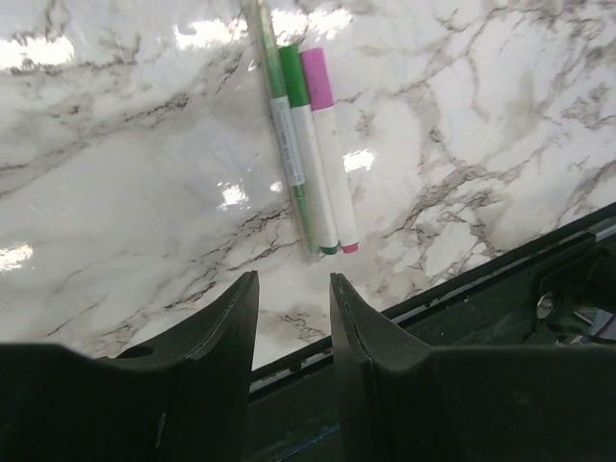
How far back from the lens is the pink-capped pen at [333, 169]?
The depth is 22.0 centimetres.
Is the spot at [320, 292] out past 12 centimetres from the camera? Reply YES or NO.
YES.
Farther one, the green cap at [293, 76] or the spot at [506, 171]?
The spot at [506, 171] is further away.
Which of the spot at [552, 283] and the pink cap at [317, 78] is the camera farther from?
Looks like the spot at [552, 283].
